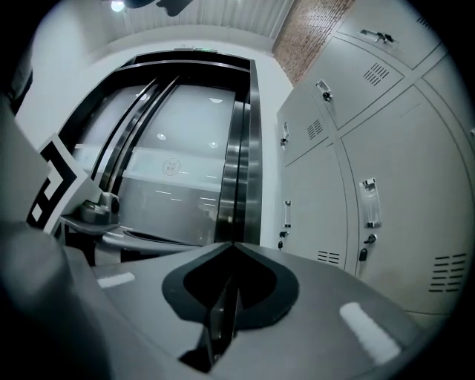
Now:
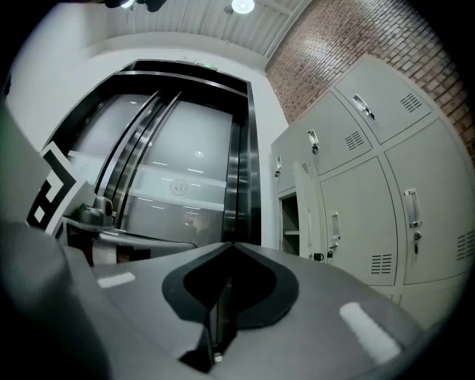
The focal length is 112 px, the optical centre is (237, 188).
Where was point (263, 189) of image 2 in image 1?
[267, 163]
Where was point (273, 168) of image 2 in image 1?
[279, 137]
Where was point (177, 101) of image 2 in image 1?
[176, 85]
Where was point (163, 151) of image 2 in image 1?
[158, 133]
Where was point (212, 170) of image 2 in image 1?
[210, 147]
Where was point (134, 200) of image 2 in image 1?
[128, 182]
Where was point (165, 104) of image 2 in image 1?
[162, 89]
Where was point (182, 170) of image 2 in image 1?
[177, 149]
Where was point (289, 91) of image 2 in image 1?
[297, 65]
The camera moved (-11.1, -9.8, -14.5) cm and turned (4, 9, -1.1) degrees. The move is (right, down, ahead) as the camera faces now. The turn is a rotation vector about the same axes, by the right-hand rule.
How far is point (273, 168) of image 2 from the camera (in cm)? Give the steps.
In image 1: (279, 137)
Lens distortion: too large to triangulate
Depth ≈ 80.2 cm
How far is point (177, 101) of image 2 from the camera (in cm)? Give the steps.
In image 1: (176, 85)
Lens distortion: too large to triangulate
Depth ≈ 100.2 cm
